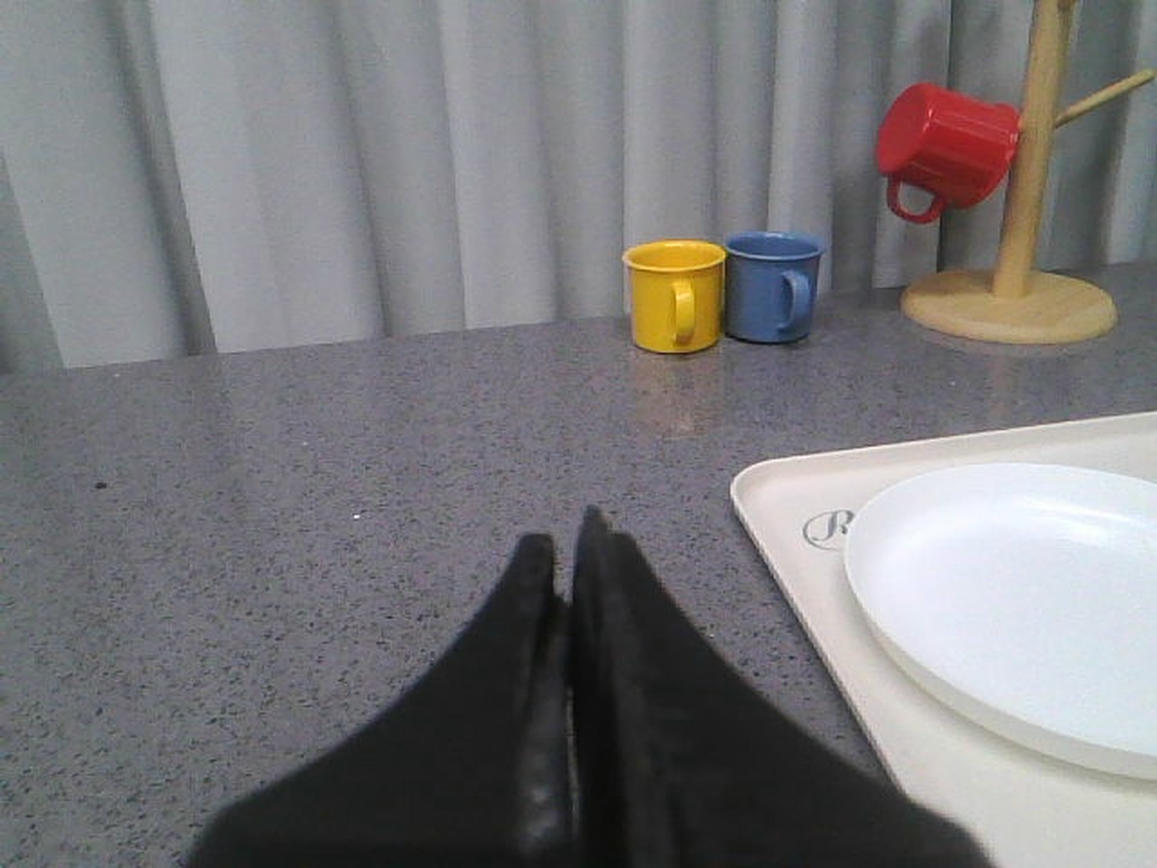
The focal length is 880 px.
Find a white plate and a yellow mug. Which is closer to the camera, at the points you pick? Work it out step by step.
White plate: at (1002, 579), depth ≈ 39.0 cm
Yellow mug: at (677, 272), depth ≈ 62.5 cm
Comparison: 39.0 < 62.5
Closer: white plate
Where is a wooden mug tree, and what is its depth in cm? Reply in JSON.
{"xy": [1015, 302], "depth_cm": 68.8}
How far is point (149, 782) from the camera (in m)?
0.317
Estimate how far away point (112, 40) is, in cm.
62.3
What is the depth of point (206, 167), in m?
0.648
